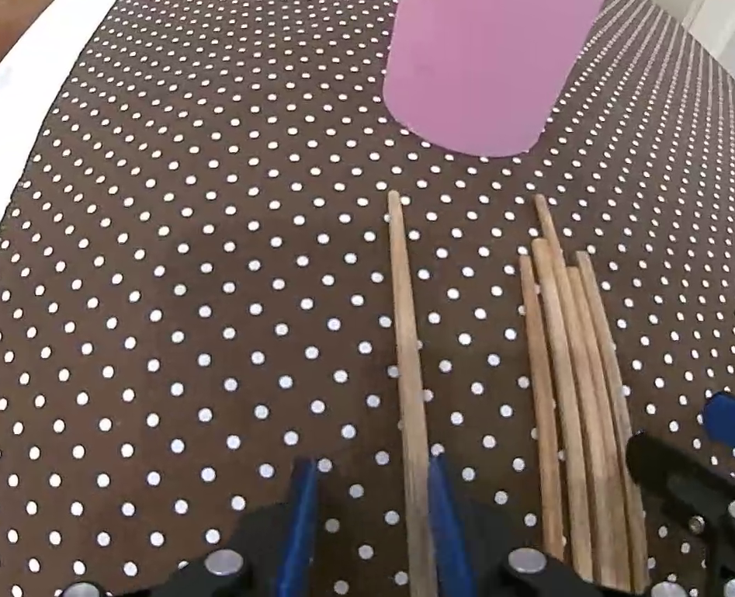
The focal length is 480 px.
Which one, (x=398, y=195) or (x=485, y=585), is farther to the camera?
(x=398, y=195)

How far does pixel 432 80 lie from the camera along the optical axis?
19.7cm

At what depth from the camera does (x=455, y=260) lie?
18.7cm

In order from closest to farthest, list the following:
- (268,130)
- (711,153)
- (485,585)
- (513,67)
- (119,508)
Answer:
(485,585) → (119,508) → (513,67) → (268,130) → (711,153)

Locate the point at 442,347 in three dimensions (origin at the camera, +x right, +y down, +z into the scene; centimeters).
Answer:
(2.7, 1.7, 16.6)

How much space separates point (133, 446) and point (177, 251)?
76mm

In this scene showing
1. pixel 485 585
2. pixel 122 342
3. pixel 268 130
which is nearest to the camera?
pixel 485 585

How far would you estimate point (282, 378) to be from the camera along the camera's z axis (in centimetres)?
15.5

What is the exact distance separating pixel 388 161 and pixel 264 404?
0.406 feet

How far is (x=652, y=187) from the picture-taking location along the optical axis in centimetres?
23.4

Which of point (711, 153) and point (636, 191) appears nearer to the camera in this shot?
point (636, 191)

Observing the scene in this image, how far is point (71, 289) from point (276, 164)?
0.102 metres

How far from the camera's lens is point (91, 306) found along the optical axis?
0.529 ft

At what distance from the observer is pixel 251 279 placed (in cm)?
17.2

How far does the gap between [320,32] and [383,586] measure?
0.983ft

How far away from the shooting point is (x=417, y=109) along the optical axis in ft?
0.703

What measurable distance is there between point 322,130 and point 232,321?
10.8 centimetres

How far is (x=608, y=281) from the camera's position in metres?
0.192

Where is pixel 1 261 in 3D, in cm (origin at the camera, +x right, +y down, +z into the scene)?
(-16.1, -2.1, 16.5)

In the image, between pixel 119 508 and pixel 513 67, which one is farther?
pixel 513 67

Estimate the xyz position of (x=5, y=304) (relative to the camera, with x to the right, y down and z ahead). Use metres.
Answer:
(-0.148, -0.002, 0.155)

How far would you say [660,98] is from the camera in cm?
30.1

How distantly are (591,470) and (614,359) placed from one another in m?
0.047
